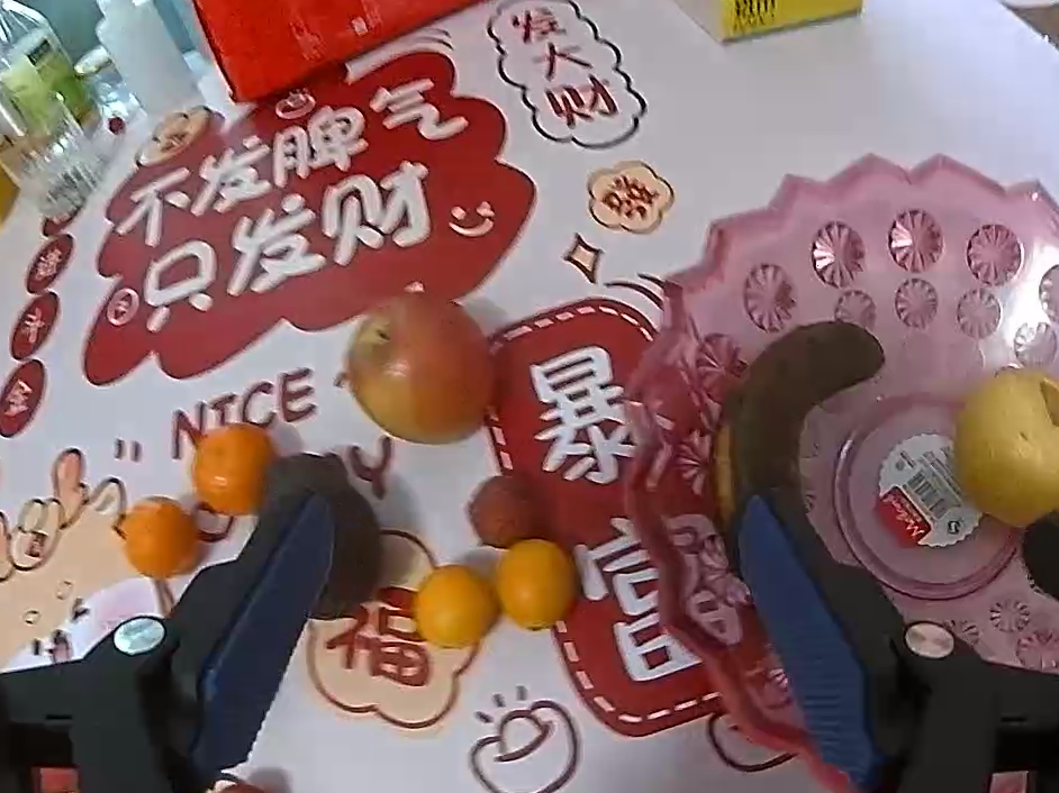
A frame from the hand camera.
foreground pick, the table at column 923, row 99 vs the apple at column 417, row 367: the apple
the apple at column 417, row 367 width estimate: 0.068 m
